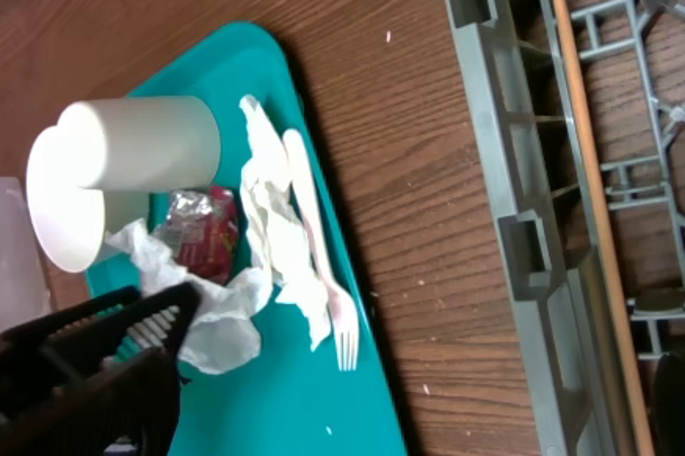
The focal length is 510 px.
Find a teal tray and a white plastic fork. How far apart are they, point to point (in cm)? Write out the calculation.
Teal tray: pixel (286, 417), depth ≈ 37.2 cm
White plastic fork: pixel (342, 307), depth ≈ 32.2 cm
Offset in the image plane ≈ 10.5 cm
Depth offset = 37.2 − 32.2 = 5.0 cm
Distance = √(offset in the image plane² + depth offset²) = √(10.5² + 5.0²) = 11.6 cm
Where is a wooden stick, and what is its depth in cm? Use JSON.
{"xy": [568, 44], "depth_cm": 24.0}
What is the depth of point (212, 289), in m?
0.304
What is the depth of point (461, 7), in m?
0.184
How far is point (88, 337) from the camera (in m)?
0.249
